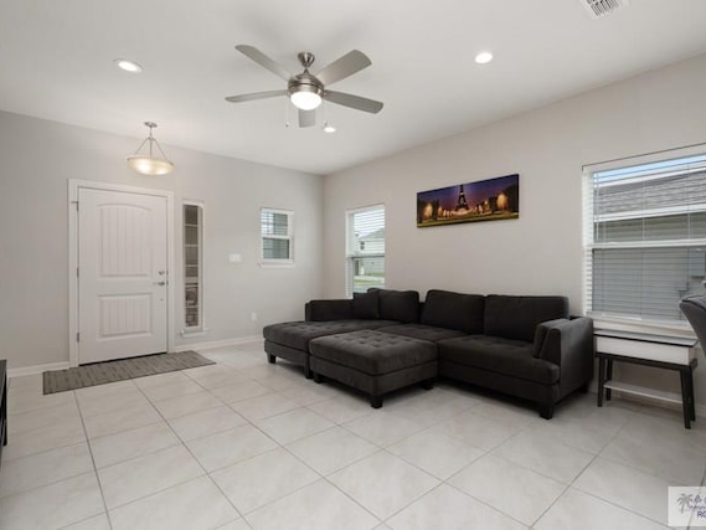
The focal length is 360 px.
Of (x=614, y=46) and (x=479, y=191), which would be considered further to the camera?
(x=479, y=191)

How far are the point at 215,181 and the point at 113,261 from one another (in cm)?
167

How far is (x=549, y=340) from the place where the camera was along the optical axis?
2755mm

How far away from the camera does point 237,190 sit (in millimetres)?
5454

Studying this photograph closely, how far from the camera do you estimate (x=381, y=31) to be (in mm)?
2468

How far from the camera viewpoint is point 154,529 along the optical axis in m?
1.63

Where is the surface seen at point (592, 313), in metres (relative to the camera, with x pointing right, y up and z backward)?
(2.24, -0.45, -3.31)

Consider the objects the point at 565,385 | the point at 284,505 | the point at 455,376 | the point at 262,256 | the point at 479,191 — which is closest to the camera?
the point at 284,505

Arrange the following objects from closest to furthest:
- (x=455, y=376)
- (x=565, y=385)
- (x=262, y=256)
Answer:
(x=565, y=385), (x=455, y=376), (x=262, y=256)

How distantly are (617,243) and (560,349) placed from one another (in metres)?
1.22

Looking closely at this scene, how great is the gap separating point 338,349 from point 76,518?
2.01 meters

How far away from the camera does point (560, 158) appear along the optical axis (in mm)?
3448

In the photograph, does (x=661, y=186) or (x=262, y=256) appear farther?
(x=262, y=256)

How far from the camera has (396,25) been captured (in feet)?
7.88

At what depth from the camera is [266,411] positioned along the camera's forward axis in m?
2.94

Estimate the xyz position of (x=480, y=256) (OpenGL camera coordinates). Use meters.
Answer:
(1.48, 0.10, -4.12)

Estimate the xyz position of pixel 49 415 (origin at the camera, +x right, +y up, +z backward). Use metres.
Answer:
(-2.37, -1.18, -2.90)

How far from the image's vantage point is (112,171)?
448cm

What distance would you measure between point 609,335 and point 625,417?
2.03 ft

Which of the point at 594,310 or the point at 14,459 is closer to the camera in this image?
the point at 14,459

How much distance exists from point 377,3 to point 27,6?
85.3 inches

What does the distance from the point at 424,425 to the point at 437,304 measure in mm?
1801

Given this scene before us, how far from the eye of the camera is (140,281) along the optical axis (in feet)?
15.3
